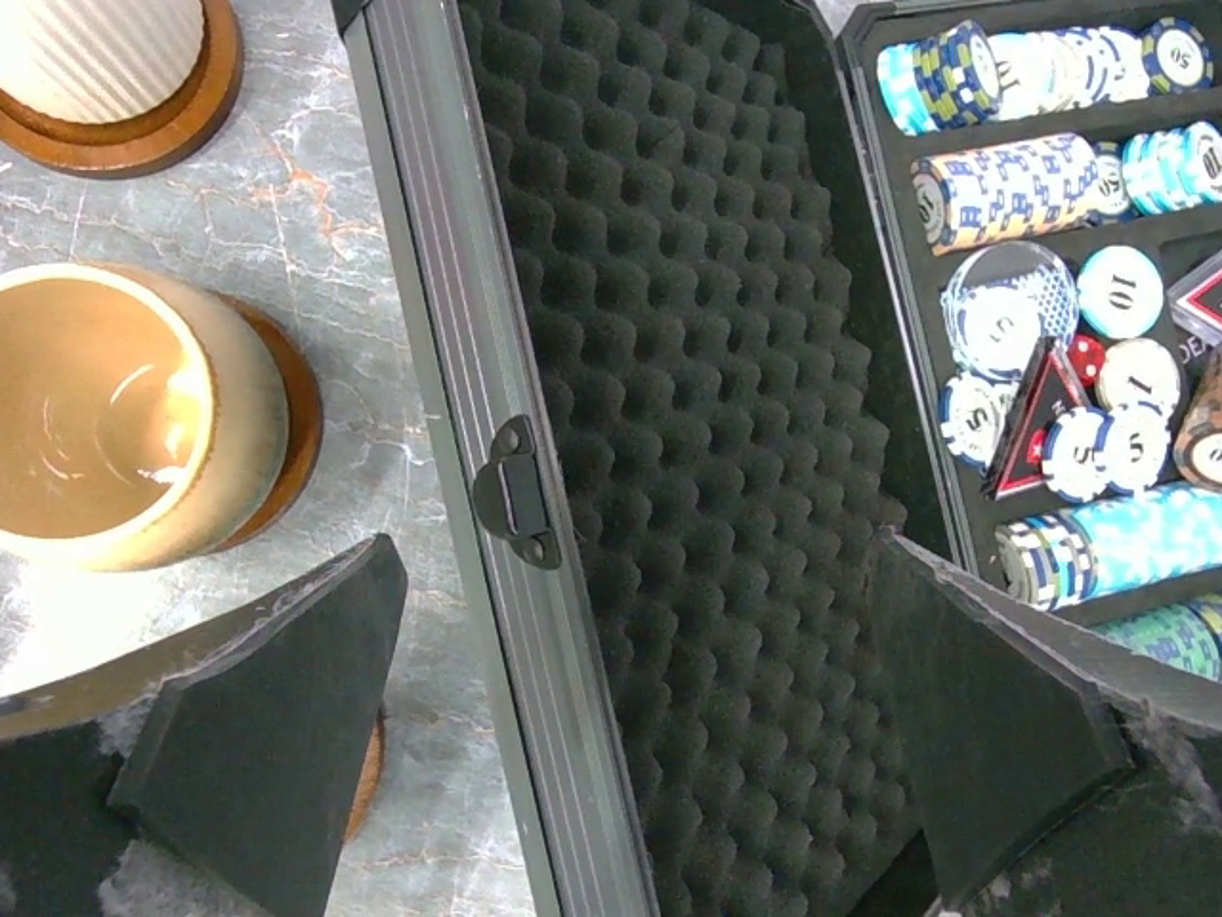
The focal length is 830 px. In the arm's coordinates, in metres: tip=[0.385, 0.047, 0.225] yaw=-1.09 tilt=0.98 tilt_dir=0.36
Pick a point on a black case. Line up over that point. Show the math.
Black case: pixel (587, 851)
Spot straight below the gripper: (591, 547)
Gap right in the image ≈ -0.003 m
Gap up in the image ≈ -0.067 m
Image right, in the arm's axes = (cos(yaw), sin(yaw)) = (cos(-1.09), sin(-1.09)) = (0.462, -0.887)
Image up, in the arm's axes = (-sin(yaw), cos(yaw)) = (0.887, 0.462)
Move = gap right × image right + gap up × image up = -0.003 × (0.462, -0.887) + (-0.067) × (0.887, 0.462) = (-0.061, -0.028) m
Goal = tip + move = (0.385, 0.047) + (-0.061, -0.028) = (0.324, 0.019) m
Distance to move = √((-0.061)² + (-0.028)²) = 0.067 m
Lined up before moving (within 0.02 m)? 0.067 ≥ 0.02, so no
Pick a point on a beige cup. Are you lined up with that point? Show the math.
Beige cup: pixel (86, 434)
Spot straight below the gripper: (591, 547)
Gap right in the image ≈ -0.171 m
Gap up in the image ≈ 0.038 m
Image right, in the arm's axes = (cos(yaw), sin(yaw)) = (cos(-1.09), sin(-1.09)) = (0.462, -0.887)
Image up, in the arm's axes = (-sin(yaw), cos(yaw)) = (0.887, 0.462)
Move = gap right × image right + gap up × image up = -0.171 × (0.462, -0.887) + 0.038 × (0.887, 0.462) = (-0.045, 0.169) m
Goal = tip + move = (0.385, 0.047) + (-0.045, 0.169) = (0.340, 0.216) m
Distance to move = √((-0.045)² + 0.169²) = 0.175 m
Lined up (within 0.02 m)? 0.175 ≥ 0.02, so no
